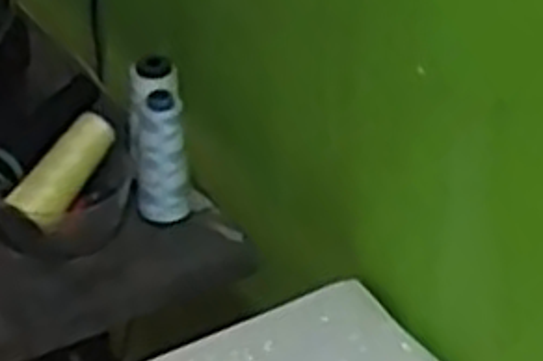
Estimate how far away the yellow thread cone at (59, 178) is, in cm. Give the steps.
Edges: (109, 123), (23, 218)
Real size ≈ 10.5 cm
Apparent size = √((109 − 23)² + (218 − 123)²) = 128 px
Focal length ≈ 1200 px
Depth = focal length × real size ÷ apparent size = 1200 × 10.5 ÷ 128 = 98.4 cm
